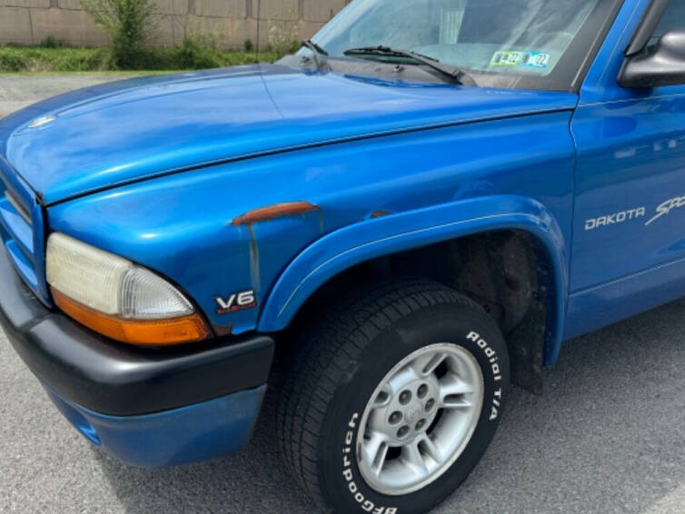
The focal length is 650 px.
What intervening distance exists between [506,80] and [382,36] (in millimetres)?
766

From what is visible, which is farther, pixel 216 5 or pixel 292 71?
pixel 216 5

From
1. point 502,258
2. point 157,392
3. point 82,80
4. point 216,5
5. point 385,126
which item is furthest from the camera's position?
point 216,5

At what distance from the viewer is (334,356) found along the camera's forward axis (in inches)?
67.9

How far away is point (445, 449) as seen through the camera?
2068 mm

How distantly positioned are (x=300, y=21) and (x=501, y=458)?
80.1ft

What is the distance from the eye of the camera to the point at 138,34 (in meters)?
19.5

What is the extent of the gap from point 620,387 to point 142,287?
215 centimetres

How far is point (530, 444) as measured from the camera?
7.92 ft

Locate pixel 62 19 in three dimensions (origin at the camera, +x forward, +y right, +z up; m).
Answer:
(20.05, -8.79, 7.45)

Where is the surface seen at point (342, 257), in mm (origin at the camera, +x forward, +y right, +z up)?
(1607, 1, -1)

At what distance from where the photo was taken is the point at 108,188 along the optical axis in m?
1.56

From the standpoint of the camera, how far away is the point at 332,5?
2599cm

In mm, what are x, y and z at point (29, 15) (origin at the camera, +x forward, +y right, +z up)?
(19458, -9550, 7360)

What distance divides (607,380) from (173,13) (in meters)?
22.0

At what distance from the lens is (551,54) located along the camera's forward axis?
225cm

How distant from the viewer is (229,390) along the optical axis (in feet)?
5.21

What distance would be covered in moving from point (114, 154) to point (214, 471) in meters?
1.16

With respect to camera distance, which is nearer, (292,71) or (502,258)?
(502,258)

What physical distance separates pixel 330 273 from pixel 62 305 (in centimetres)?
69

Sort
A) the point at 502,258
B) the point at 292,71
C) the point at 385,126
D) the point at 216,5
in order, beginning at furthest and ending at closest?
the point at 216,5
the point at 292,71
the point at 502,258
the point at 385,126

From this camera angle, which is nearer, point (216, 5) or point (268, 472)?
point (268, 472)

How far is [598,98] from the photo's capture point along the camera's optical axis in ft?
6.98
